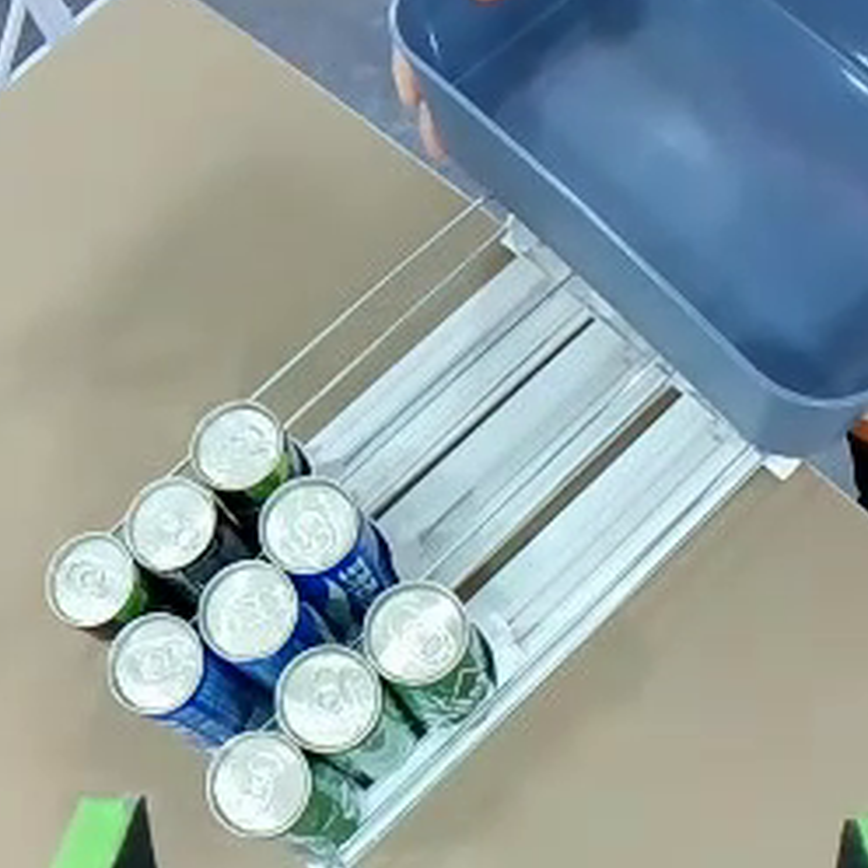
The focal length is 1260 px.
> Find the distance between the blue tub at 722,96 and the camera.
60.8 centimetres.
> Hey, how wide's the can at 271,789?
4.4 centimetres.
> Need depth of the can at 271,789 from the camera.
57.8 centimetres.
